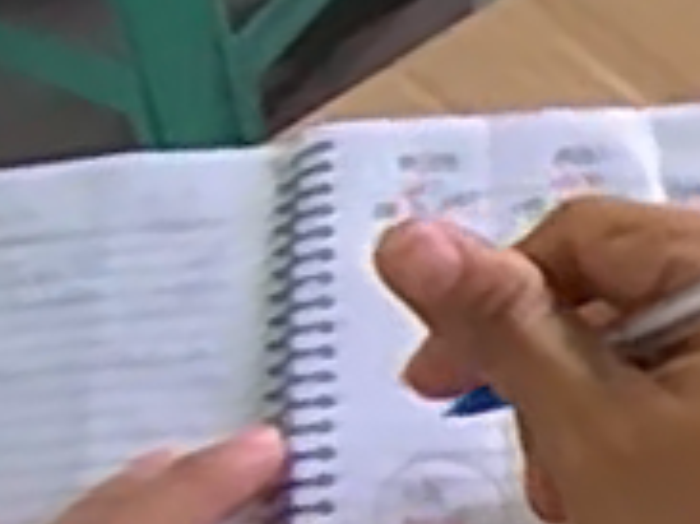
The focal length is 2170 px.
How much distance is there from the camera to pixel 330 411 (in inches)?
17.18

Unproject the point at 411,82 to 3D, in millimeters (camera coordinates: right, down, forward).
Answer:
(15, -44, 530)

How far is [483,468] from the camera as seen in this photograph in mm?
427

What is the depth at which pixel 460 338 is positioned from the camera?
37.1 cm

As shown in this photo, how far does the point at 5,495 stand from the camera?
44.3 centimetres

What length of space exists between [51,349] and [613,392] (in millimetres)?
151

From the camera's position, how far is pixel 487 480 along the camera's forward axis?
0.426 meters

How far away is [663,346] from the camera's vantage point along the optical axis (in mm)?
360

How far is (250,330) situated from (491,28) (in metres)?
0.121

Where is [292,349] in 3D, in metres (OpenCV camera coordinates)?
(-0.012, 0.018, 0.448)

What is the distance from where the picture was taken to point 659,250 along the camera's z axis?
36.3 cm

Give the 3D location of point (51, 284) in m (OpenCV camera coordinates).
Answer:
(-0.064, 0.005, 0.477)

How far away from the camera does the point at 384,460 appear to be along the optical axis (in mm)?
429

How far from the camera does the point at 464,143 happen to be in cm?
48.1
